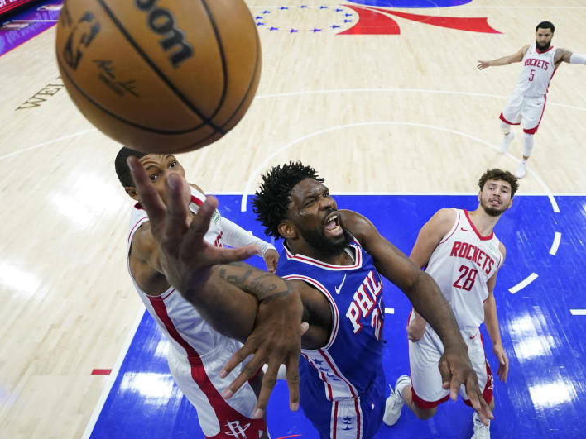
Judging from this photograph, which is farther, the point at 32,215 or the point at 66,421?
the point at 32,215

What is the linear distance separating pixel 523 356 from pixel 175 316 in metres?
2.73

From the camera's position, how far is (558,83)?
7.81m

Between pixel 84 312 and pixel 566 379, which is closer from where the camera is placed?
pixel 566 379

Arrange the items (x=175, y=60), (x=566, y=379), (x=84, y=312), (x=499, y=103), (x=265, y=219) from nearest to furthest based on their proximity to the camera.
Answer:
1. (x=175, y=60)
2. (x=265, y=219)
3. (x=566, y=379)
4. (x=84, y=312)
5. (x=499, y=103)

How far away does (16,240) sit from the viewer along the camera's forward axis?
514cm

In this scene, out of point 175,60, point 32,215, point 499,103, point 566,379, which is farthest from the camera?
point 499,103

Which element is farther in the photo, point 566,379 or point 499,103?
point 499,103

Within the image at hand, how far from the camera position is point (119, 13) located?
4.50 ft

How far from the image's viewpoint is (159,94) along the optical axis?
141 cm

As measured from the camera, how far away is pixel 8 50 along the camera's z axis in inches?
396

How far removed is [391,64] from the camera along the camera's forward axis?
28.2 ft

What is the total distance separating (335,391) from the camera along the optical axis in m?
2.39

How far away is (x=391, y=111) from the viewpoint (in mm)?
7097

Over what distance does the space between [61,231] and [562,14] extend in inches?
464

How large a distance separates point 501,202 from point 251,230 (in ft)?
8.72

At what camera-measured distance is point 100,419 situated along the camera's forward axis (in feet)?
11.3

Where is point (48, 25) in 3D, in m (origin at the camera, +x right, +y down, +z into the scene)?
(-5.81, -4.65, 11.54)

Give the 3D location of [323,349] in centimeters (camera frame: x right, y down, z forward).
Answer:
(14, 58, 211)

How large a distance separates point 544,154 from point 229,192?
413 cm

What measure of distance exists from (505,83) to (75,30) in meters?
7.93

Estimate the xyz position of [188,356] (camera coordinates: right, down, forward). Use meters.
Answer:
(-0.54, 0.72, 2.54)

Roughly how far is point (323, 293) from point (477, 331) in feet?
4.73
